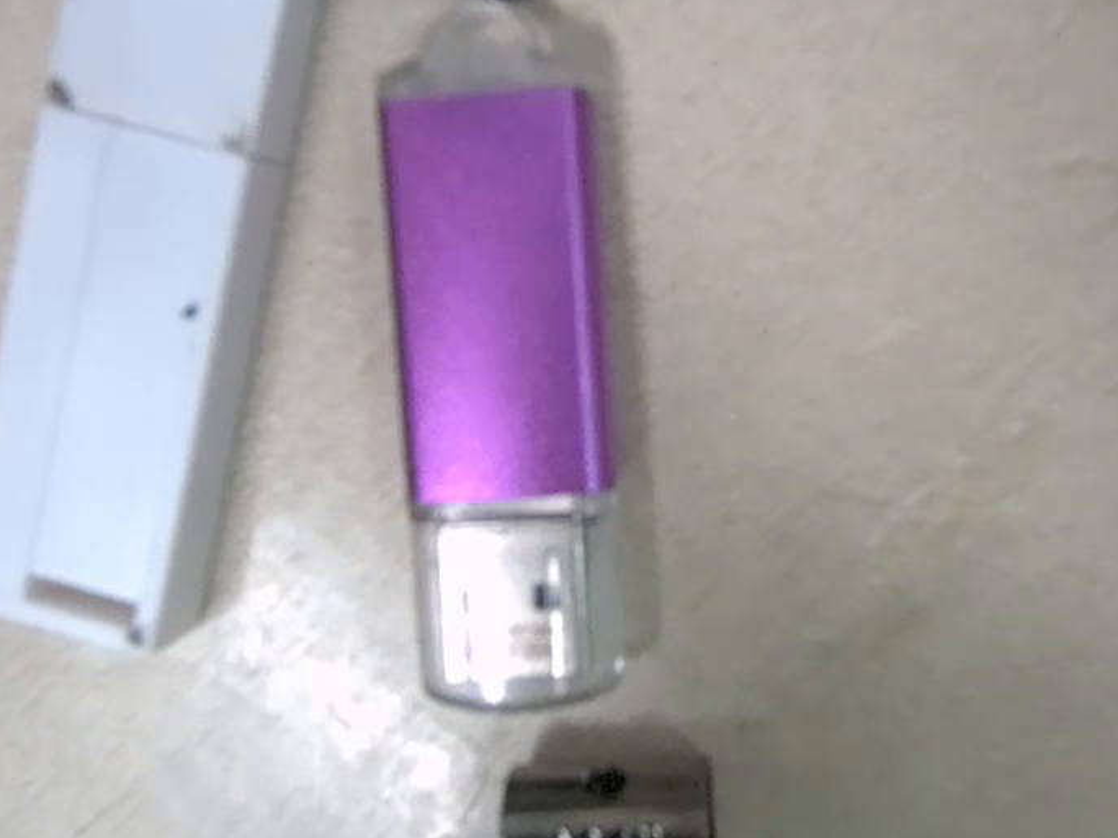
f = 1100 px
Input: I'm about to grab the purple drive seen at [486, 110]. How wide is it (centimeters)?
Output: Approximately 1.7 cm.
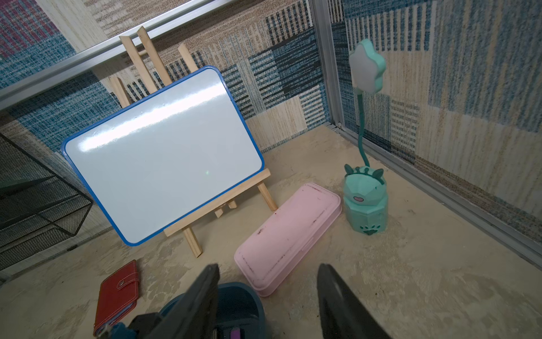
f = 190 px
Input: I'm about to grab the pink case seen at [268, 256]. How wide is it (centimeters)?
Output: Approximately 8.8 cm.
